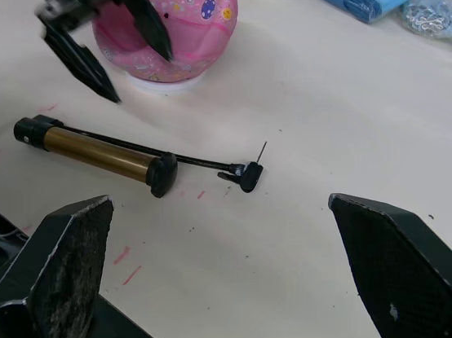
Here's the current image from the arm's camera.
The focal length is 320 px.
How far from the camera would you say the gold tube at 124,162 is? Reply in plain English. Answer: The depth is 307 millimeters.
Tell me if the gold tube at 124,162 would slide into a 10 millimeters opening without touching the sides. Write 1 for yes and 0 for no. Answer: 0
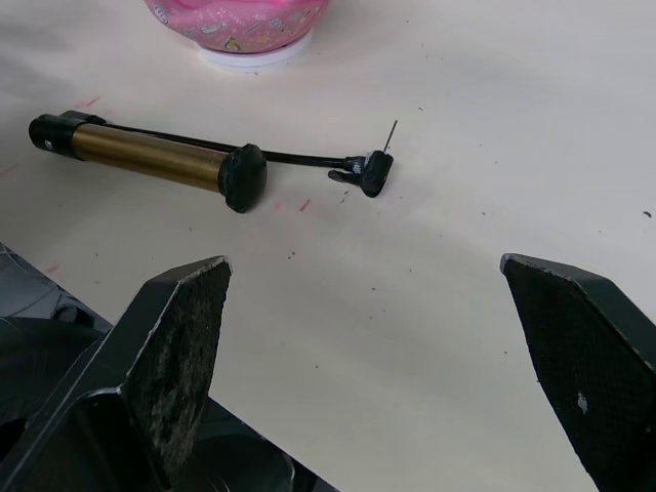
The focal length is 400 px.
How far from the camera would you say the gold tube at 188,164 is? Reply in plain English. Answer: The depth is 259 millimeters.
